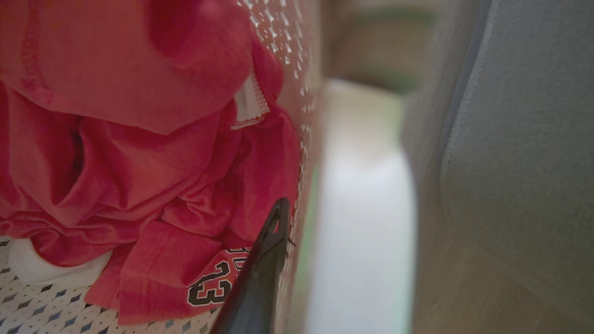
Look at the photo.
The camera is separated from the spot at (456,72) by 34.7 cm.
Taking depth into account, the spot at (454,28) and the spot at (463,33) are 1.5 cm apart.
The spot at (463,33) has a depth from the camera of 34.1 cm.
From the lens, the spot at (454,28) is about 34.2 cm away.
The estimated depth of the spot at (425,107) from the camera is 35.4 cm.
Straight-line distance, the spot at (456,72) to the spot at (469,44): 4.5 cm.
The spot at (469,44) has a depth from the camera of 34.1 cm.
